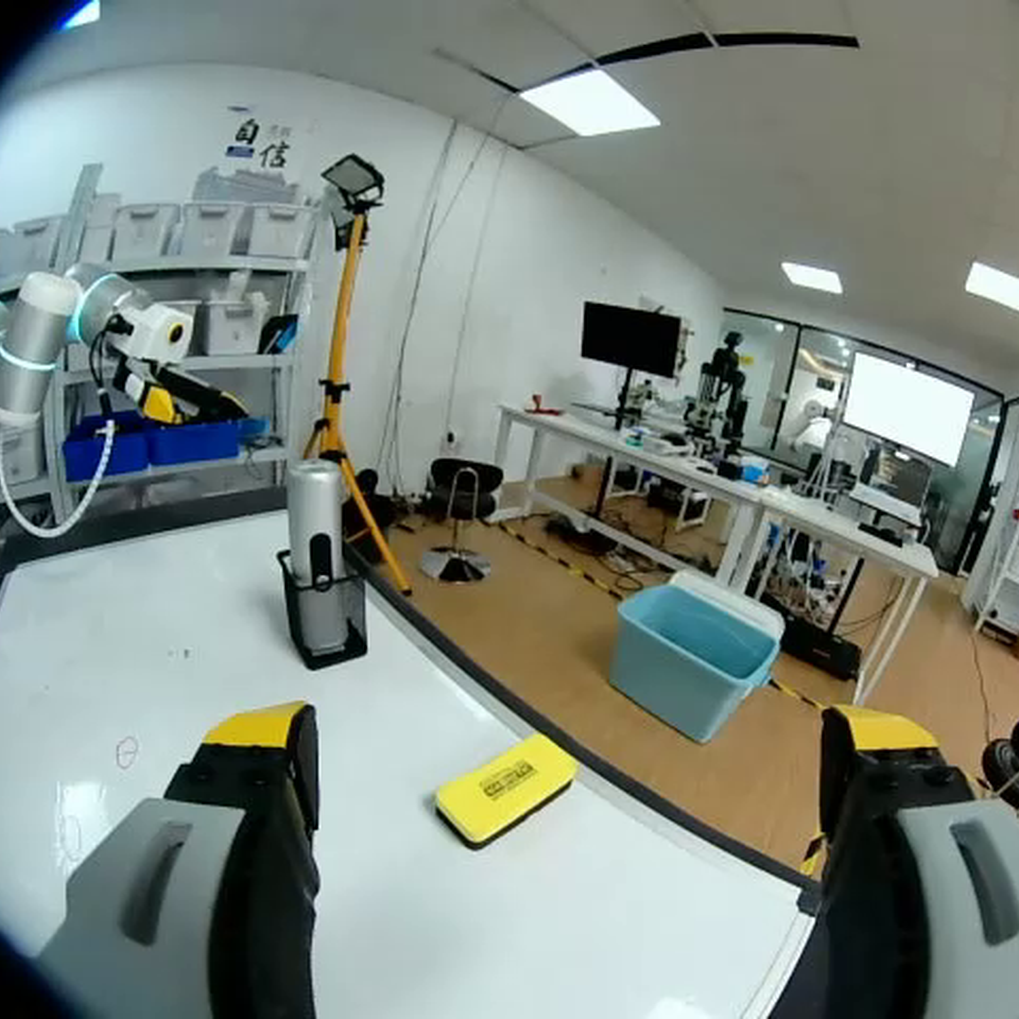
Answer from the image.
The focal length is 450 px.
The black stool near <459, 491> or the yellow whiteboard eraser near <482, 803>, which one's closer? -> yellow whiteboard eraser
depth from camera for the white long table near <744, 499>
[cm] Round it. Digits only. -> 168
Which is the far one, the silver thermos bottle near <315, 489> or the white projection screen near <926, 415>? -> white projection screen
